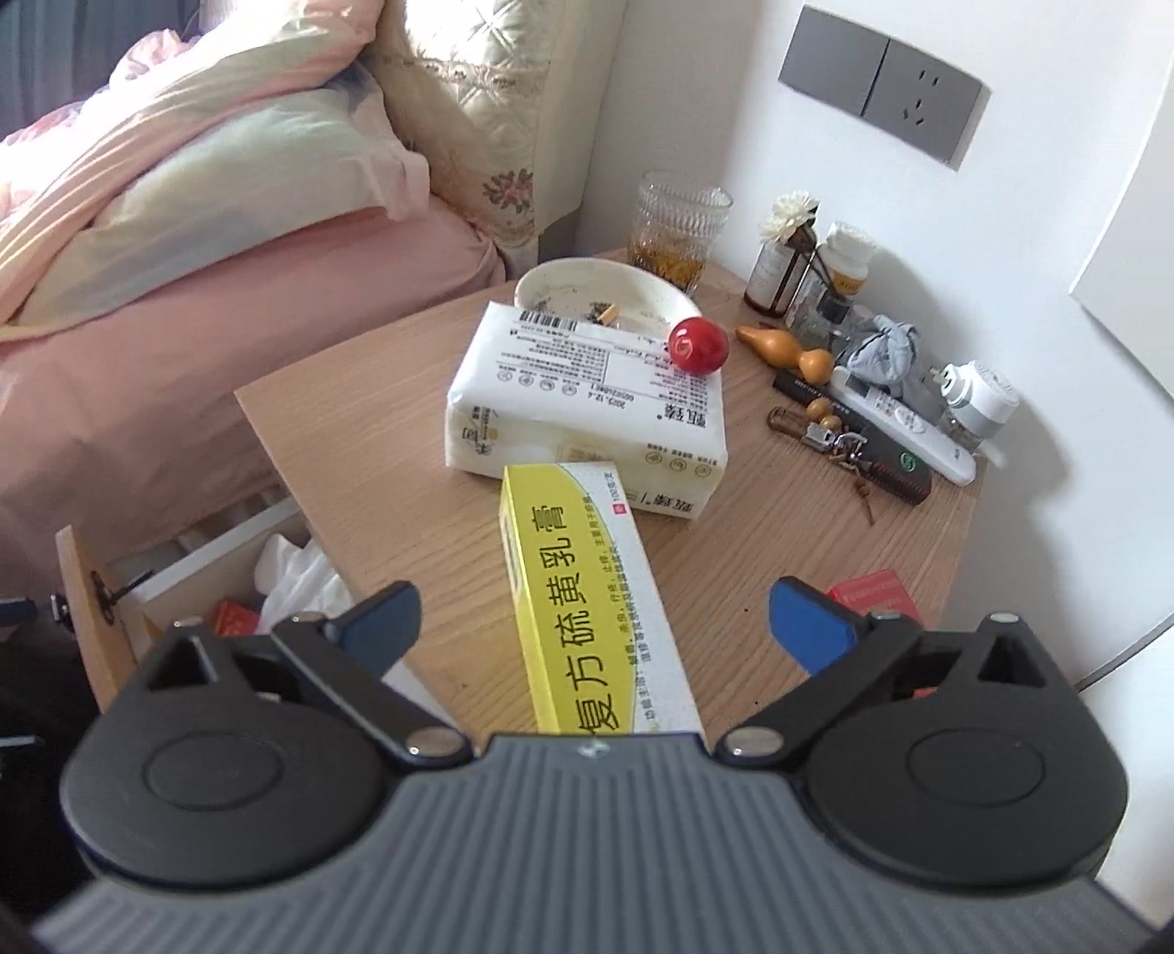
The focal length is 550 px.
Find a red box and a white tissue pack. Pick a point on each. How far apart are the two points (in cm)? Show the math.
Red box: pixel (878, 591), depth: about 25.8 cm
White tissue pack: pixel (544, 389), depth: about 25.3 cm
Gap across the image: about 20.4 cm
Depth gap = 25.8 - 25.3 = 0.5 cm
Distance = sqrt(gap across the image^2 + depth gap^2) = sqrt(20.4^2 + 0.5^2) = 20.4 cm
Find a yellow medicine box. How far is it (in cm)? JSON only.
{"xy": [605, 671], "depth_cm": 18.5}
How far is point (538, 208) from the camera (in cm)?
56.3
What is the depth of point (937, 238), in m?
0.377
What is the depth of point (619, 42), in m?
0.473
